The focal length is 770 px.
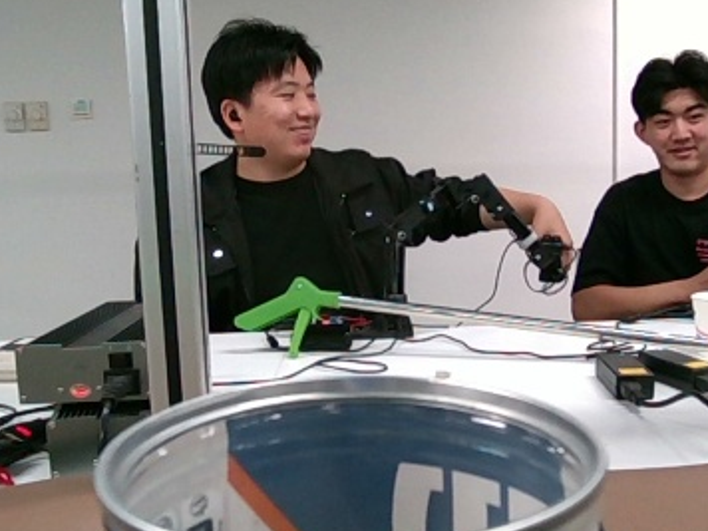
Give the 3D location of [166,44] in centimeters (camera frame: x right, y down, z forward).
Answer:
(-12.9, -15.3, 54.9)

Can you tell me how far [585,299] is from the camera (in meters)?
1.55

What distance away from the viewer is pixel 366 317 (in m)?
1.23

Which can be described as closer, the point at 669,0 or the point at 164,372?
the point at 164,372

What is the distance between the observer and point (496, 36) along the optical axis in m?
3.42

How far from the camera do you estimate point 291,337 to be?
1226mm

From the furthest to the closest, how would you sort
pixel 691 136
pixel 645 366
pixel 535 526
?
1. pixel 691 136
2. pixel 645 366
3. pixel 535 526

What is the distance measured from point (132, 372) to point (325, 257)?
81.5 cm

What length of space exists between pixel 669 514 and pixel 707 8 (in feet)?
11.15

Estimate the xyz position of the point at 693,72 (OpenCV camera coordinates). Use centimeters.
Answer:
(64.5, -36.7, 141.8)

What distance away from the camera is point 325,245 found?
1506 millimetres

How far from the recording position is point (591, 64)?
342.9 centimetres

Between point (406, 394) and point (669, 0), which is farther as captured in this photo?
point (669, 0)

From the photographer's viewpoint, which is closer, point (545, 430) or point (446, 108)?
point (545, 430)

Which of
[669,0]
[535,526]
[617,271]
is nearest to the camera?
[535,526]

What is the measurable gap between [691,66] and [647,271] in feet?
1.33

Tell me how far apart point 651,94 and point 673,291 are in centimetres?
38.7

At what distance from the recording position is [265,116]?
1442 mm

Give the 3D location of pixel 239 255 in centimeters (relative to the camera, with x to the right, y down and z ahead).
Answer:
(-21.1, -1.8, 147.3)

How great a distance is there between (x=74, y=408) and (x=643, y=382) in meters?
0.60

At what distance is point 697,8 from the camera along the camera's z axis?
132.35 inches

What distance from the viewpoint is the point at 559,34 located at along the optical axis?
341.2cm

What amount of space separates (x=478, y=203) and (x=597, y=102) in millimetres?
2244
